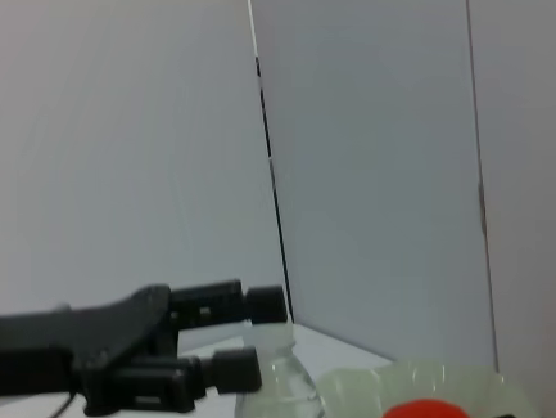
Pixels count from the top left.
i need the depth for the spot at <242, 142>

101.3cm

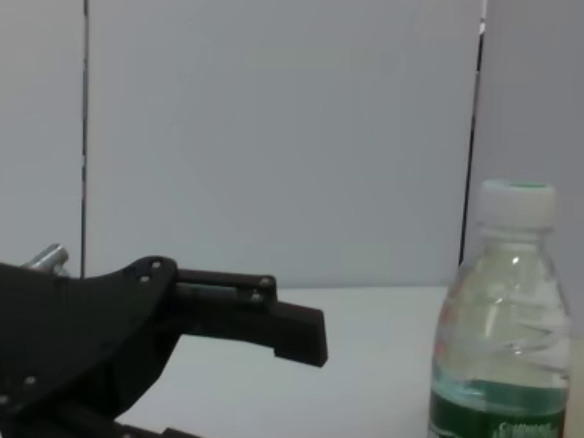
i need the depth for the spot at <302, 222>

92.6cm

